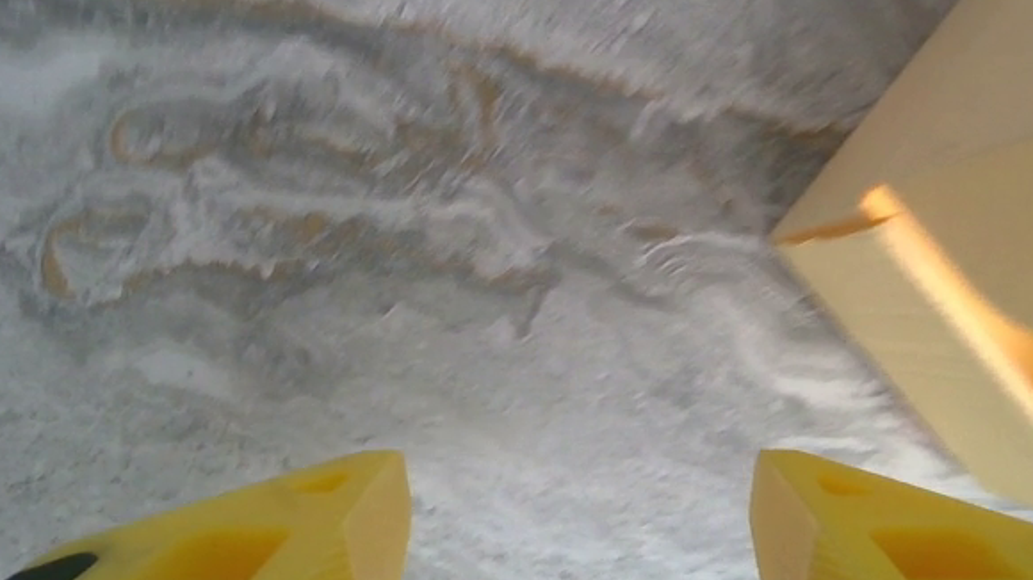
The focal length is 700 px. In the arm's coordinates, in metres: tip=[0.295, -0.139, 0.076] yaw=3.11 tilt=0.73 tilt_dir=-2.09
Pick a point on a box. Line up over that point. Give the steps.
Box: at (989, 246)
Going straight down, the gripper lands at: (465, 439)
Offset right in the picture ~ 0.086 m
Offset up in the picture ~ 0.038 m
Picture right, in the arm's axes = (cos(yaw), sin(yaw)) = (cos(3.11), sin(3.11)) = (-1.000, 0.032)
Picture up, in the arm's axes = (-sin(yaw), cos(yaw)) = (-0.032, -1.000)
Move = offset right * picture right + offset up * picture up = 0.086 * (-1.000, 0.032) + 0.038 * (-0.032, -1.000) = (-0.087, -0.035) m
Goal = tip + move = (0.295, -0.139) + (-0.087, -0.035) = (0.208, -0.174) m
Length of the move = sqrt((-0.087)**2 + (-0.035)**2) = 0.094 m
Already lined up (within 0.02 m)? 0.094 >= 0.02, so no
